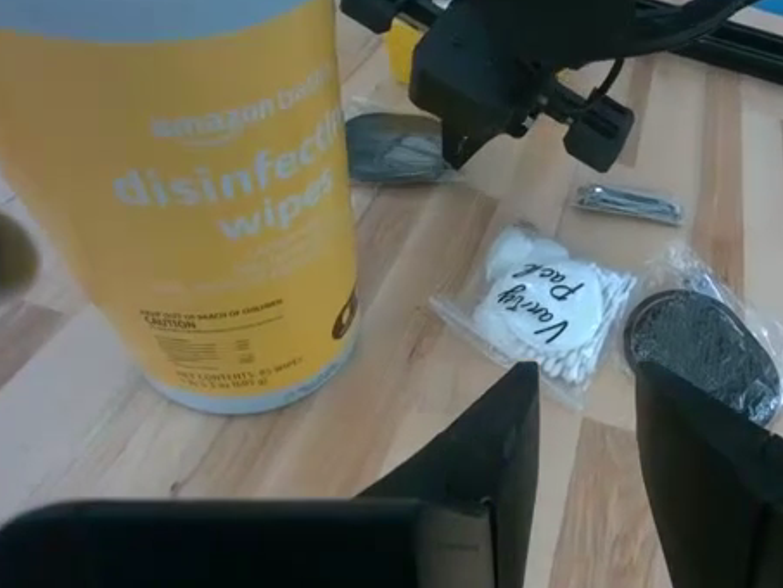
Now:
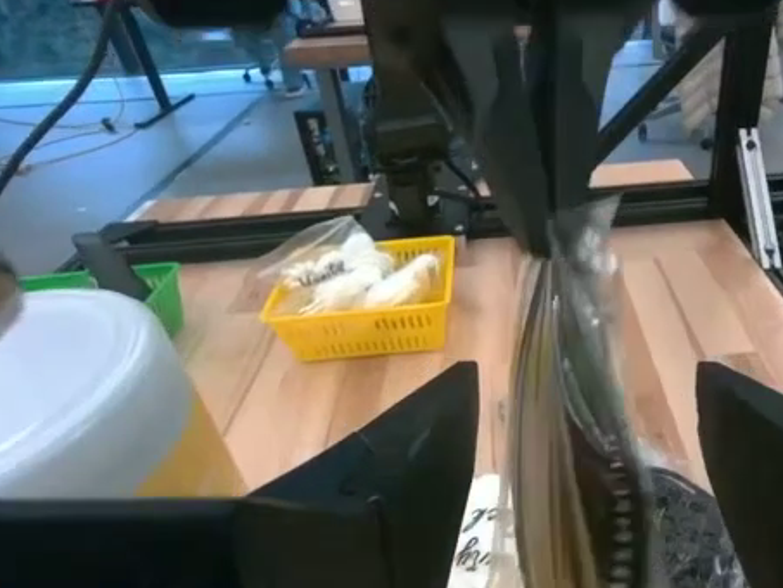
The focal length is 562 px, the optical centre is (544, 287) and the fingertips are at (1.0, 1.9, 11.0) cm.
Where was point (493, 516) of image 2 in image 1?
[546, 275]
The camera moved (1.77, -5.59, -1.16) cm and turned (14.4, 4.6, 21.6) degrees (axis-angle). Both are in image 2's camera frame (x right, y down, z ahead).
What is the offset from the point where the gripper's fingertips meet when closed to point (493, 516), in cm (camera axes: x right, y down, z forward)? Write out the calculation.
Match in image 1: (546, 275)
Lens distortion: small
Without the rotation = (546, 275) rotated by (-14.4, -4.6, -21.6) degrees = (523, 424)
Disparity in y = 424 - 516 = -92 px
Pixels from centre = 424 - 287 = 137 px
Depth = (focal length * move down - pixels from centre * move ahead) / disparity = (562 * (-5.59) - 137 * (-1.16)) / (-92) = (-3141.58 - (-158.92)) / (-92) = -2982.66 / (-92) = 32.4 cm
Right of the camera = (x - centre x) * depth / focal length = (493 - 544) * 32.4 / 562 = -2.9 cm
Down from the camera = (y - centre y) * depth / focal length = (516 - 287) * 32.4 / 562 = 13.2 cm
Offset = (right, down, depth) - fingertips = (-2.9, 13.2, 32.4) - (1.0, 1.9, 11.0) = (-3.9, 11.3, 21.4) cm
Would closing now pinch that exact spot? no
